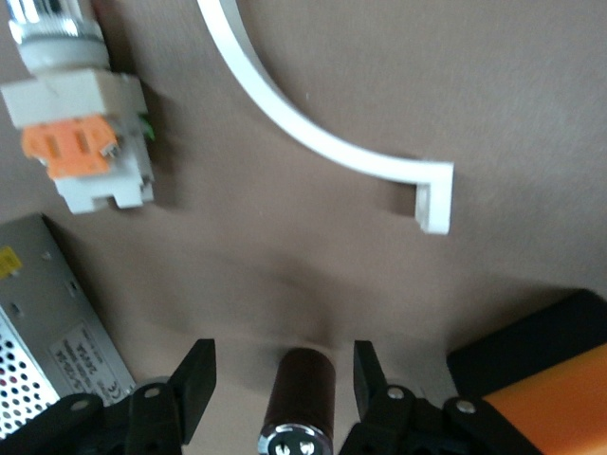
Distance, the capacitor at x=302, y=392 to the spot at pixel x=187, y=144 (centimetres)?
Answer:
11.1 cm.
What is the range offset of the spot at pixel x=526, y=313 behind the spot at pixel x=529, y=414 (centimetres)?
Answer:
3.2 cm.
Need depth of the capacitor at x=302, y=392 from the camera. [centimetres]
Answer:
14.5 cm.
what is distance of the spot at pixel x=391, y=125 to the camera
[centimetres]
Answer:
14.0 cm.
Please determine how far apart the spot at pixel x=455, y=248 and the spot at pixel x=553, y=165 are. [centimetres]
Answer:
4.7 cm.
